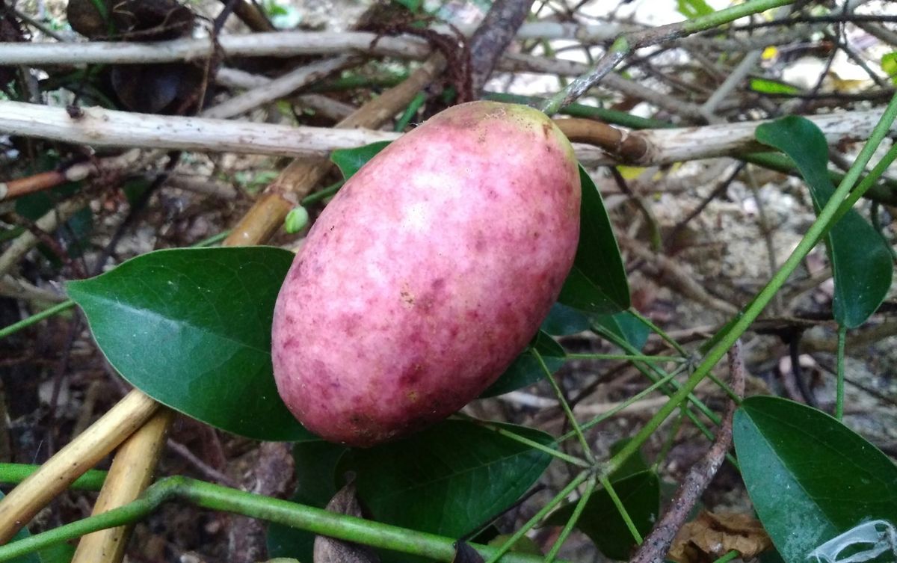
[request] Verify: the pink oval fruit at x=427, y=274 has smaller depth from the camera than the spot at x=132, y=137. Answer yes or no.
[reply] Yes
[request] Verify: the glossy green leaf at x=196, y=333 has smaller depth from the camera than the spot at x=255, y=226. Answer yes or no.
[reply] Yes
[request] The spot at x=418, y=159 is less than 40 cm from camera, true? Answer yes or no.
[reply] Yes
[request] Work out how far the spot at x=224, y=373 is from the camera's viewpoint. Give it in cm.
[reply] Approximately 23.4 cm
